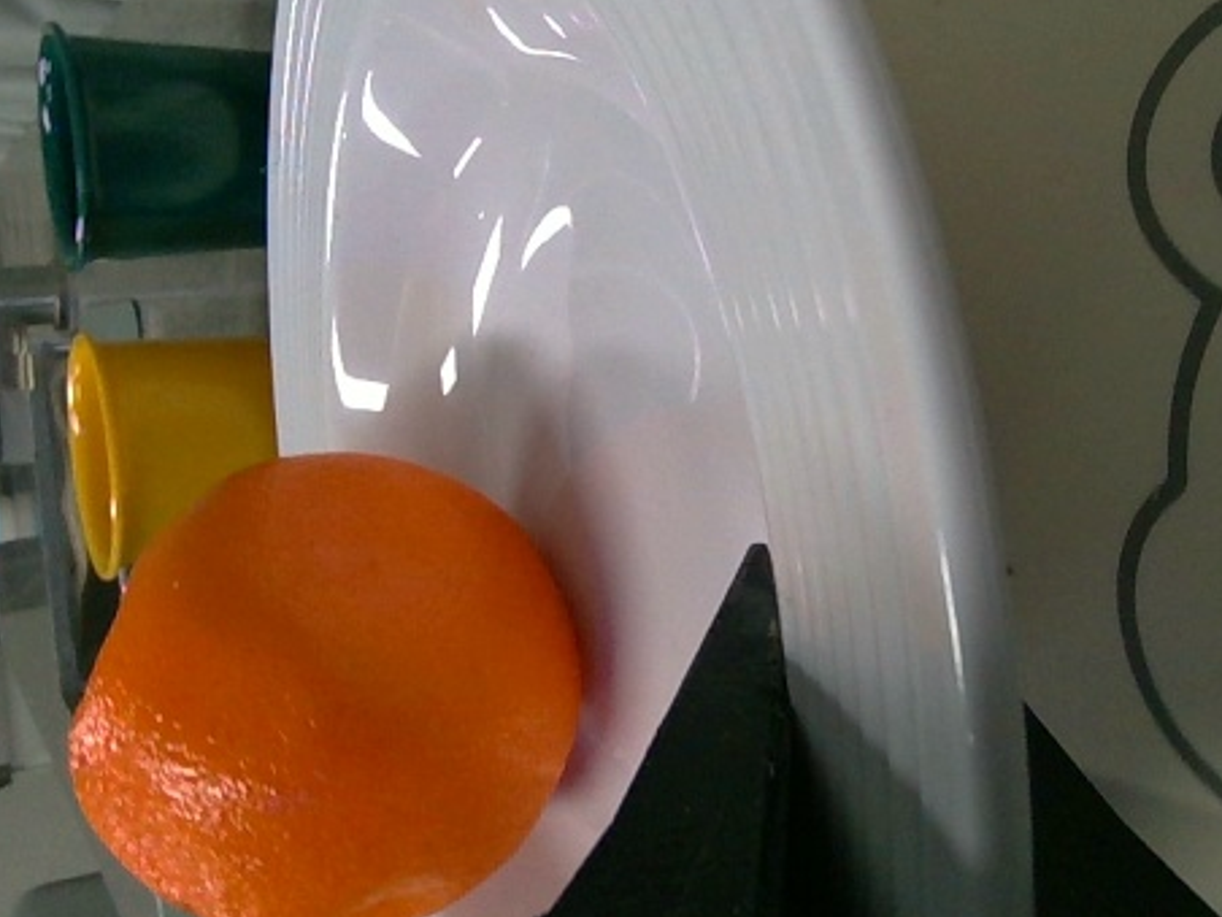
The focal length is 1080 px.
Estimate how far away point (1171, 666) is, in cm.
12.1
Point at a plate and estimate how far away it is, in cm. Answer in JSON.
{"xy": [596, 155], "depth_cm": 15.4}
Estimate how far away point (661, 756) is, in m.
0.071
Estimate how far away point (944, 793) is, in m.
0.063
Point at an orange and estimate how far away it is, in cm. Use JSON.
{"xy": [328, 734], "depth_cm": 14.2}
